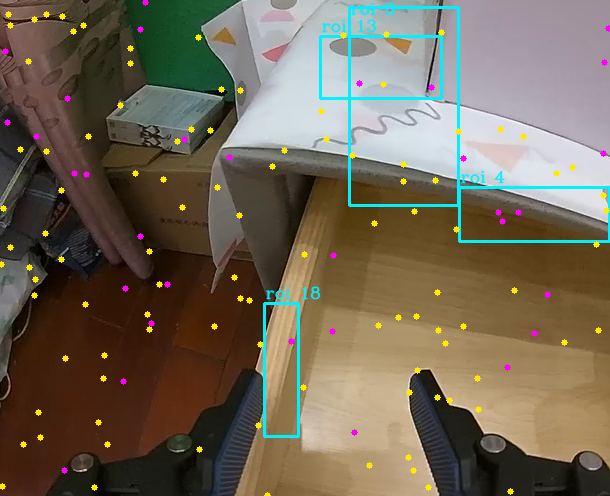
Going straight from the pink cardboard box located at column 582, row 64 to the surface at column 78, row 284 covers 87.4 cm.
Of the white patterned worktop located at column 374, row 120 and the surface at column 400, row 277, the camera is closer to the white patterned worktop located at column 374, row 120.
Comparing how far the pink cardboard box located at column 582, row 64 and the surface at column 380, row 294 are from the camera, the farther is the surface at column 380, row 294.
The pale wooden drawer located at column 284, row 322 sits 17.0 cm from the camera.
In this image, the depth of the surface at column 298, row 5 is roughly 34.0 cm.
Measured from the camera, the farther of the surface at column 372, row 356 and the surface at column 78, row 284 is the surface at column 78, row 284.
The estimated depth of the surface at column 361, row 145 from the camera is 14.4 cm.
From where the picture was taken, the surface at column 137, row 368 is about 55.4 cm away.
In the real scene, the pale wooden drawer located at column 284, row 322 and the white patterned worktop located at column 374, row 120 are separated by 10.9 cm, point to point.
